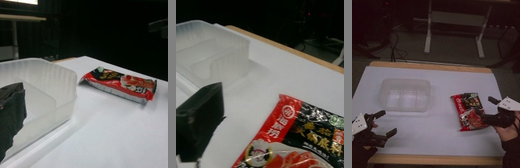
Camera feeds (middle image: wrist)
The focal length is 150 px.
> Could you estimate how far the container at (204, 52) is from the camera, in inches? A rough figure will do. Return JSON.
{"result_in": 17}
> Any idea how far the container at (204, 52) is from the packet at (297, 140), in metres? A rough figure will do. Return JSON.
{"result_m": 0.34}
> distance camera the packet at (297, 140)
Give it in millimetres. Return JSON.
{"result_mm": 235}
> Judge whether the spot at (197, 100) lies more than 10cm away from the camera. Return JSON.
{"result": false}
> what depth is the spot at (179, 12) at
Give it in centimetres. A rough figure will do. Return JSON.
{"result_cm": 90}
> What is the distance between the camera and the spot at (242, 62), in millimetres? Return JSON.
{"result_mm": 370}
